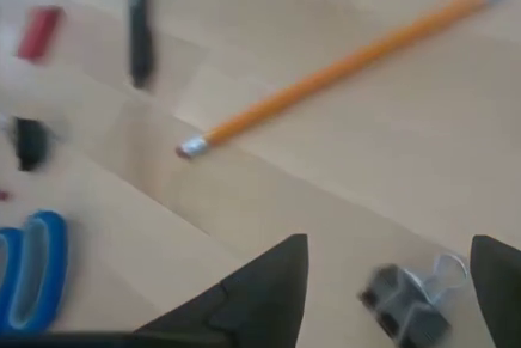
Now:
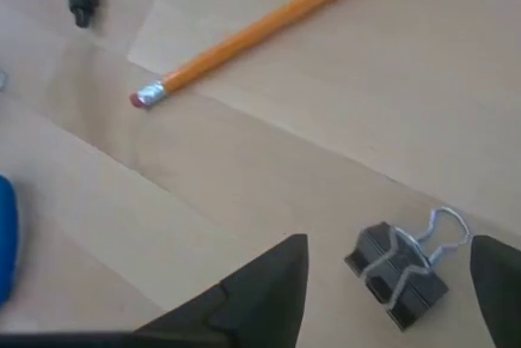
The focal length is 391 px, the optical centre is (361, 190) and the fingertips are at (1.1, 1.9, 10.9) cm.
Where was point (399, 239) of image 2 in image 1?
[406, 279]
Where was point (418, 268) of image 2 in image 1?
[423, 305]
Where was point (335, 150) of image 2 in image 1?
[353, 200]
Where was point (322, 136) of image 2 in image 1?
[342, 188]
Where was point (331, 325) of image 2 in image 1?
out of view
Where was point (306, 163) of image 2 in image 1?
[327, 211]
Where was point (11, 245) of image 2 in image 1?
[60, 273]
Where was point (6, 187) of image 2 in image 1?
[60, 222]
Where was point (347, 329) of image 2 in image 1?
out of view
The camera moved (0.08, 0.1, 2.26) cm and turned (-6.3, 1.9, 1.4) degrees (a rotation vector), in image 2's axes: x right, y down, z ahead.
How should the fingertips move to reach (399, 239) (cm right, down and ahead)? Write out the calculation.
Match in image 1: (406, 279)
Lens distortion: small
Corrected for the turn = (406, 279) rotated by (6.3, -1.9, -1.4) degrees = (394, 234)
Shift in x = 394 - 399 = -5 px, too small to triangulate
Depth by eye ~ 14.0 cm
Right of the camera = (x - centre x) * depth / focal length = (399 - 361) * 14.0 / 391 = 1.4 cm
Down from the camera = (y - centre y) * depth / focal length = (239 - 190) * 14.0 / 391 = 1.8 cm
From the fingertips = (right, down, depth) - fingertips = (1.4, 1.8, 14.0) - (1.1, 1.9, 10.9) = (0.3, -0.1, 3.1) cm
Would closing now pinch that exact spot? no
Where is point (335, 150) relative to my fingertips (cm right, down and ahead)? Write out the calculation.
Match in image 1: (353, 200)
Lens distortion: small
Corrected for the turn = (353, 200) rotated by (6.3, -1.9, -1.4) degrees = (340, 157)
Shift in y = 157 - 150 = 7 px, too small to triangulate
Depth by eye ~ 15.6 cm
Right of the camera = (x - centre x) * depth / focal length = (335 - 361) * 15.6 / 391 = -1.0 cm
Down from the camera = (y - centre y) * depth / focal length = (150 - 190) * 15.6 / 391 = -1.6 cm
From the fingertips = (right, down, depth) - fingertips = (-1.0, -1.6, 15.6) - (1.1, 1.9, 10.9) = (-2.1, -3.5, 4.7) cm
Would closing now pinch that exact spot? no
